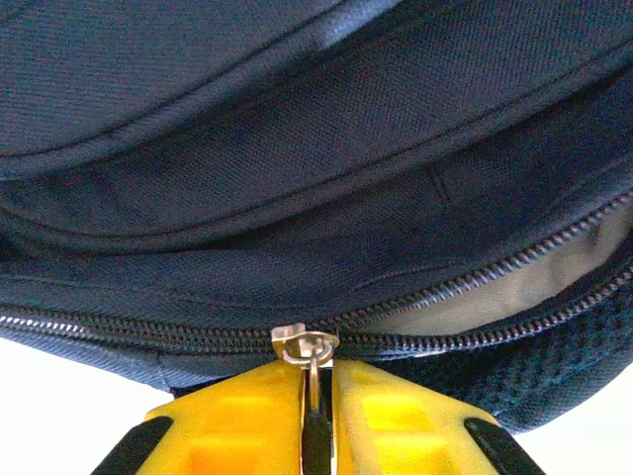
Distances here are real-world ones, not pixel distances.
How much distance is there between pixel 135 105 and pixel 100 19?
0.021 metres

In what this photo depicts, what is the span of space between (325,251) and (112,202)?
5.8 centimetres

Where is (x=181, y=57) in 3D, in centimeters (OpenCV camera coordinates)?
(-3.0, -4.1, 8.8)

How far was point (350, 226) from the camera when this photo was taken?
10.5 centimetres

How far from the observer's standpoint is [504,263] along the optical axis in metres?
0.086

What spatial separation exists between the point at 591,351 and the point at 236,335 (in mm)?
90

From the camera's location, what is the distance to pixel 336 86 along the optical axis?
0.097 meters

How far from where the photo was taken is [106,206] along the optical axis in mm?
103

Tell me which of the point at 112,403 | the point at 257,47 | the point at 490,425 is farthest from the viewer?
the point at 112,403

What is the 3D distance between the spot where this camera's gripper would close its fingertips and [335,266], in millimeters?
27

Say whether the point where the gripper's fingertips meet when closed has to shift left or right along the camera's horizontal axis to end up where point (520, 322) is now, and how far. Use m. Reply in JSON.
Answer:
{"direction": "right", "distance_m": 0.049}

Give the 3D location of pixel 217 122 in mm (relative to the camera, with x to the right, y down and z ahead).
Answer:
(-25, -30, 100)

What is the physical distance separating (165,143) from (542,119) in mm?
98

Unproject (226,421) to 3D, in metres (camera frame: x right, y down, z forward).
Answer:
(-0.015, 0.032, 0.067)

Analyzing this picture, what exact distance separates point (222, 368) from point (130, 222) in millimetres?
45

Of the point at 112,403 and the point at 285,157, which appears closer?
the point at 285,157

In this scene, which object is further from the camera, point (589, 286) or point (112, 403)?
point (112, 403)

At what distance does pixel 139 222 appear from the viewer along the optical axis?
102 millimetres

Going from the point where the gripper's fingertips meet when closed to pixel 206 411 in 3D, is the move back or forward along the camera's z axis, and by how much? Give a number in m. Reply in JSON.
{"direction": "back", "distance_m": 0.026}

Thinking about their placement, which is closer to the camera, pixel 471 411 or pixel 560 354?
pixel 471 411

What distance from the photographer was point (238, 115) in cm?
10.0

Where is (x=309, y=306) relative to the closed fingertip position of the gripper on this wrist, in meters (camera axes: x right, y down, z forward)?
(-0.003, -0.017, 0.000)

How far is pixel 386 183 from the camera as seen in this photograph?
0.337ft

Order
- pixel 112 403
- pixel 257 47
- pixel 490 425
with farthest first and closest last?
pixel 112 403
pixel 257 47
pixel 490 425

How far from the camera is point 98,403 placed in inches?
5.75

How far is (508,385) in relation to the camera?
0.101 meters

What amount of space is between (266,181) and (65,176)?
0.054 m
